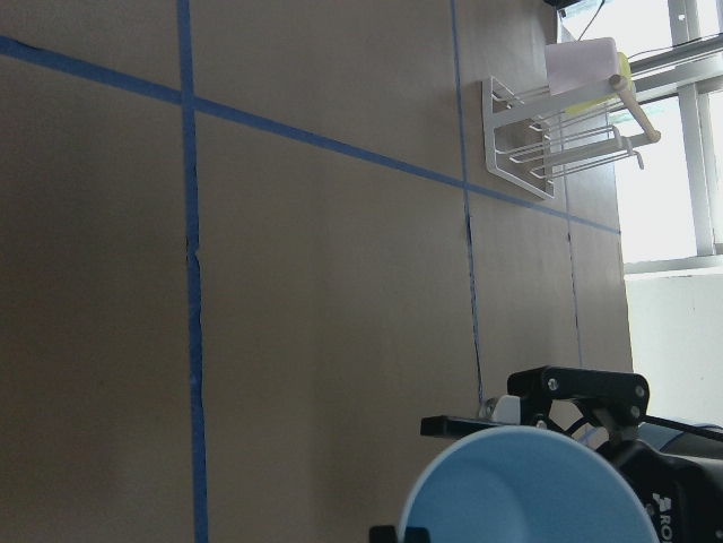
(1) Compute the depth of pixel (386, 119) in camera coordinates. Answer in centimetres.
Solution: Approximately 53 centimetres.
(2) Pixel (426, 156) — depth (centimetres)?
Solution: Its depth is about 59 centimetres.
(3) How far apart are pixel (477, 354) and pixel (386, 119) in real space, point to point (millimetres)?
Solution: Just about 301 millimetres.
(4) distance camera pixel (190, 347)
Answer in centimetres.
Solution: Estimated at 34 centimetres.
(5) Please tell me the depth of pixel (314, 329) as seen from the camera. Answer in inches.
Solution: Roughly 17 inches.
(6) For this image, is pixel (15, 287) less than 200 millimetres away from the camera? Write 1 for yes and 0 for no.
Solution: 0
